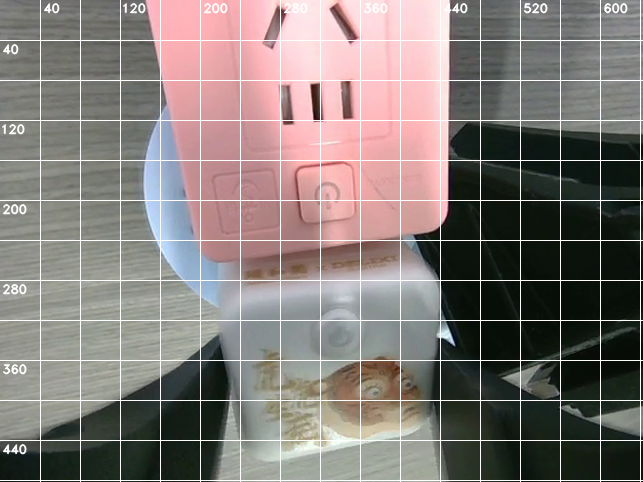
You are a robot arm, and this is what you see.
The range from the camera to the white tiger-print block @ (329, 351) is 11.2 centimetres.
